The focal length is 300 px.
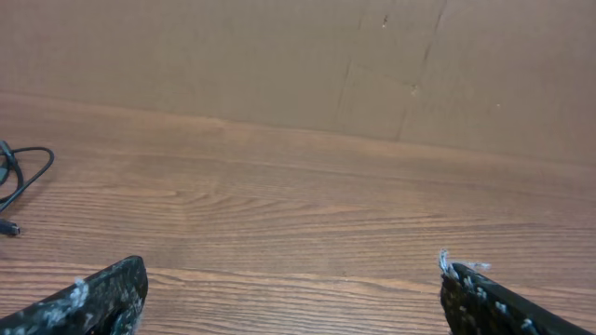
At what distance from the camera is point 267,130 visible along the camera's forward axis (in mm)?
589

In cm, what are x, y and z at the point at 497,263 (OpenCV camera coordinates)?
(24.3, 11.7, 36.7)

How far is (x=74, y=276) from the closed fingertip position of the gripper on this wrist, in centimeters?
26.3

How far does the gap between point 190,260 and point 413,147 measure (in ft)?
1.663

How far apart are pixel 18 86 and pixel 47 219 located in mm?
401

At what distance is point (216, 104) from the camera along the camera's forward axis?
1.942 feet

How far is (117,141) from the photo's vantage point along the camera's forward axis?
464 mm

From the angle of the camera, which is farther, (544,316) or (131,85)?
(131,85)

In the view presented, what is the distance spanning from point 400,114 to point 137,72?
520 mm

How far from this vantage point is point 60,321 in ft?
0.202

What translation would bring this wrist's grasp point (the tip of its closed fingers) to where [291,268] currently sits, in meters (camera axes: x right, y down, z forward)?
(-0.007, 0.069, 0.213)

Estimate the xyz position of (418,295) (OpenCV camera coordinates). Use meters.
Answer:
(0.122, 0.130, 0.306)

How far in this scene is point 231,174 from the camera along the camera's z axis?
0.439 meters

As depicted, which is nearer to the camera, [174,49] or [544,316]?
[544,316]

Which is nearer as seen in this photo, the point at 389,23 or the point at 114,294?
the point at 114,294

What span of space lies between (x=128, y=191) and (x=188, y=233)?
0.355 feet

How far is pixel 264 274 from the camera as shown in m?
0.296

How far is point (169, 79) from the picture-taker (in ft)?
1.841

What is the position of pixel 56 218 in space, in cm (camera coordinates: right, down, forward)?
(-25.5, 5.3, 31.4)

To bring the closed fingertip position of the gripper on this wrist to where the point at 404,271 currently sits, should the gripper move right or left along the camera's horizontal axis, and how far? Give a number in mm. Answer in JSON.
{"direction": "right", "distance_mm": 117}

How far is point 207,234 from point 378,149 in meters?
0.390

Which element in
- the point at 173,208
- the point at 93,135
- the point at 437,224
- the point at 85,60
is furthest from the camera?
the point at 85,60

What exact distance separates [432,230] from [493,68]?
40.0cm

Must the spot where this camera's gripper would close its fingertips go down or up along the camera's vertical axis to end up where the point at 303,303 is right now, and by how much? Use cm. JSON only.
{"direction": "down", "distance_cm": 9.0}

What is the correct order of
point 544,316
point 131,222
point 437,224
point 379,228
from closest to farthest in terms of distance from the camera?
point 544,316 < point 131,222 < point 379,228 < point 437,224

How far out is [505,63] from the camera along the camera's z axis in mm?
595

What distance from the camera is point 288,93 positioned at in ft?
1.945
